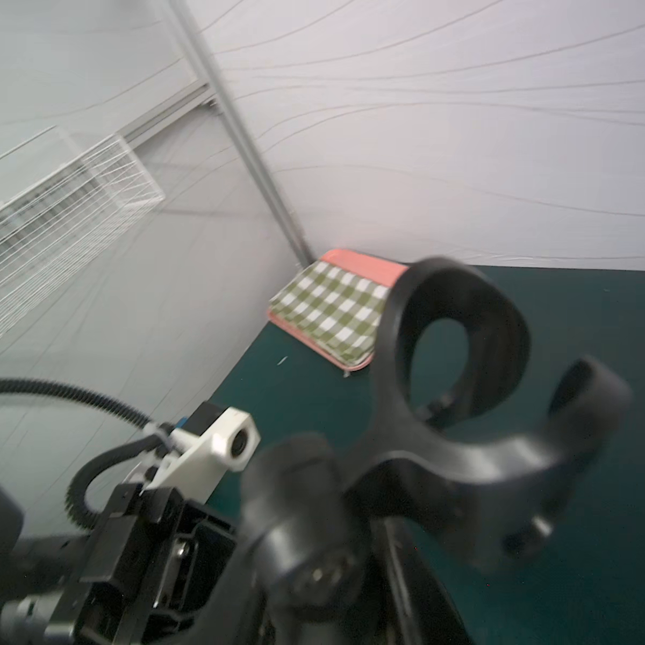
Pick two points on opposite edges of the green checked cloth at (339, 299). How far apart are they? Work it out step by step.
True span ≈ 15.1 cm
Edge pixels: (311, 339), (358, 275)
Span in pixels = √((358 - 311)² + (339 - 275)²) = 79 px
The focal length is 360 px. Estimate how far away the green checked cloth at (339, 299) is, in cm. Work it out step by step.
Distance = focal length · true span / span in pixels = 360 · 15.1 / 79 = 68.8 cm
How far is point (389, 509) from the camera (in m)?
0.080
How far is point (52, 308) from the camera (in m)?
0.538
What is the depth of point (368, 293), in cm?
65.5
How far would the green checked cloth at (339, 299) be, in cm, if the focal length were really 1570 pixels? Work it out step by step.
Distance = focal length · true span / span in pixels = 1570 · 15.1 / 79 = 300.1 cm
